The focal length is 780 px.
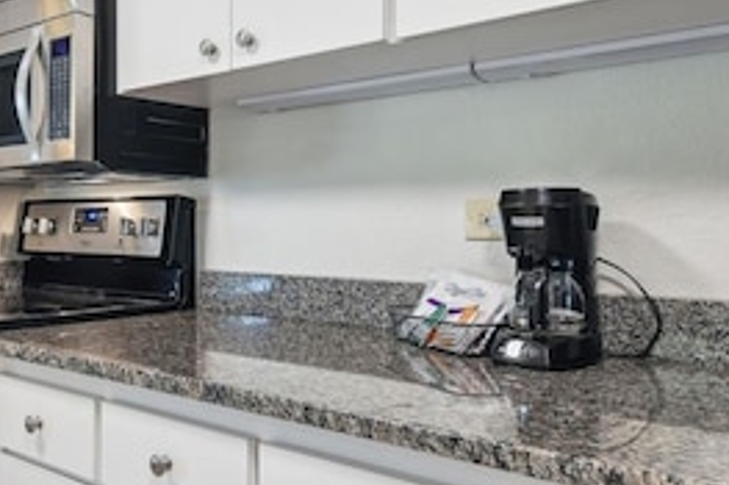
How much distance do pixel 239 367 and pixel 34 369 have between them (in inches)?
18.2

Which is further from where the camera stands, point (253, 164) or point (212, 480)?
point (253, 164)

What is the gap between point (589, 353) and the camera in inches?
51.6

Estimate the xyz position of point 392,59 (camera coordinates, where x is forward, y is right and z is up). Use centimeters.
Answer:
(146, 4, 34)

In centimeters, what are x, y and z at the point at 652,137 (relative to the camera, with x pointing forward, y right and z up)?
(143, 48, 18)

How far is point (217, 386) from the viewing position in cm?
109

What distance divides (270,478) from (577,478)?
17.2 inches

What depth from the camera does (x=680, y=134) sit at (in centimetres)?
140

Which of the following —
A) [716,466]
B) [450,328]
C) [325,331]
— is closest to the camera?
[716,466]

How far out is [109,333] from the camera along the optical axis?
1520 millimetres

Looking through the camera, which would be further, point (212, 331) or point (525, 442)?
point (212, 331)

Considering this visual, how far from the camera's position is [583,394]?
1.11m

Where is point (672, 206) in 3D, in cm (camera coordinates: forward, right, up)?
(141, 50, 6)

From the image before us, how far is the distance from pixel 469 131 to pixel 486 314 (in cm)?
40

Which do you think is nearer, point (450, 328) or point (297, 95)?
point (450, 328)

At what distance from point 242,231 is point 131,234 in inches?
12.7

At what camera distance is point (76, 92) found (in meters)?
1.69

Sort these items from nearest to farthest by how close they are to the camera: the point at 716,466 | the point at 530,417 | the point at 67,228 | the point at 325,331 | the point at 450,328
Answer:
the point at 716,466 → the point at 530,417 → the point at 450,328 → the point at 325,331 → the point at 67,228

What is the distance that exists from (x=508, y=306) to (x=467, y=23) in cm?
49

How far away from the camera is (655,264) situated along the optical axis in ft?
4.67

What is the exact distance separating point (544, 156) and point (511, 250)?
0.26m

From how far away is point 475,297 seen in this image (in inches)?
56.8

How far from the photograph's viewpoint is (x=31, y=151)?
1769mm
